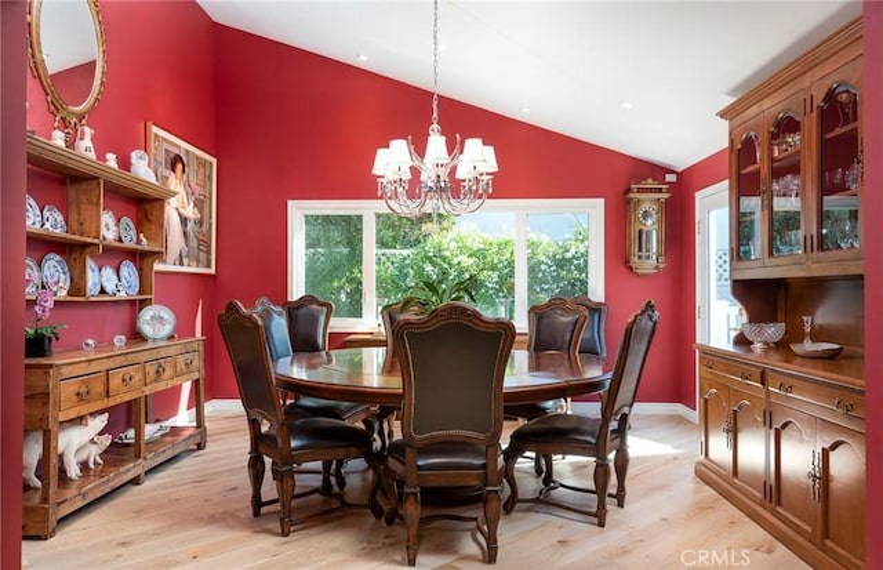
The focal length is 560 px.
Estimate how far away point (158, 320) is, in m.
3.787
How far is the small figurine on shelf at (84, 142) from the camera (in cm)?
335.0
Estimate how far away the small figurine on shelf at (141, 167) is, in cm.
391.4
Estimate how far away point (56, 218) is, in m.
3.150
